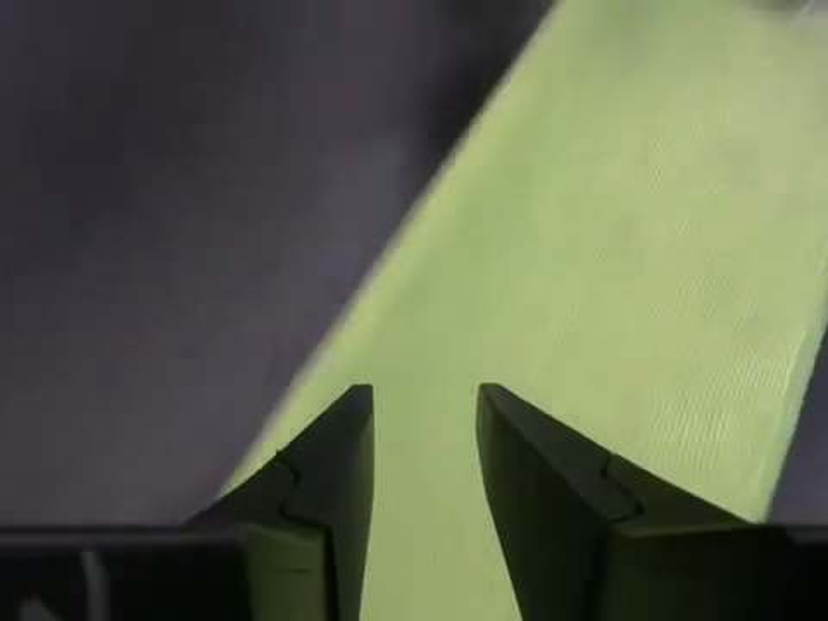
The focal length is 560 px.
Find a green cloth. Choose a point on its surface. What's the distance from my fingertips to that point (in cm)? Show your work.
Where the fingertips would meet: at (429, 413), depth: about 11.0 cm
Green cloth: at (604, 276), depth: about 21.5 cm
Forward = object depth - fingertip depth = 21.5 - 11.0 = 10.5 cm
Right of the fingertips: about 7.8 cm
Down from the fingertips: about -3.4 cm
Distance = sqrt(forward^2 + right^2 + down^2) = sqrt(10.5^2 + 7.8^2 + (-3.4)^2) = 13.5 cm
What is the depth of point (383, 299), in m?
0.200
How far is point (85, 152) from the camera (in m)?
0.197
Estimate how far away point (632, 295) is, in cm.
21.4
